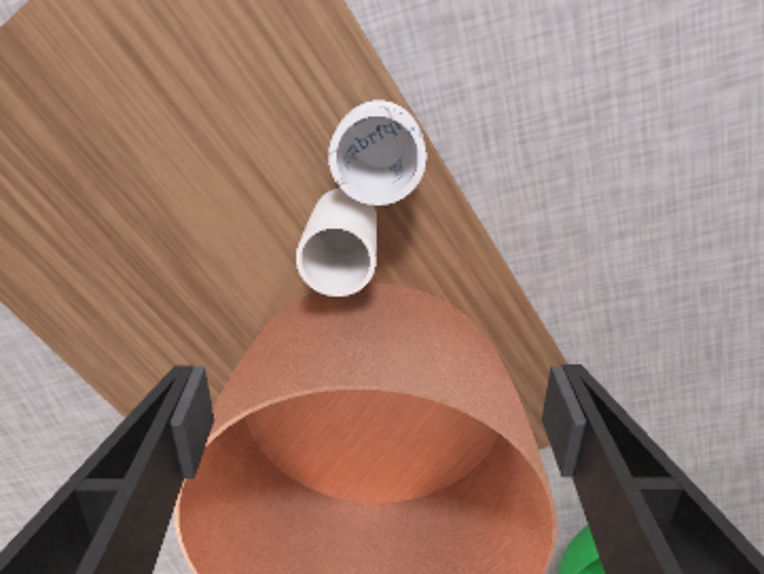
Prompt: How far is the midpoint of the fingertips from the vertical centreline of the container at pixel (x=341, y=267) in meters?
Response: 0.071 metres.

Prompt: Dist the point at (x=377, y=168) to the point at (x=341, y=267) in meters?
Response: 0.061 metres.

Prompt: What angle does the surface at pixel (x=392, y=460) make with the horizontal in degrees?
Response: 0°.

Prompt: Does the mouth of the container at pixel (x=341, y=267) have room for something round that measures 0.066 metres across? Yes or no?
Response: No.

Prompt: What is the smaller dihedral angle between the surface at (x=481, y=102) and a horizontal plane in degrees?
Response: 0°.

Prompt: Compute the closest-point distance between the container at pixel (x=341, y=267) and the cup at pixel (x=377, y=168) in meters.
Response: 0.009 metres.

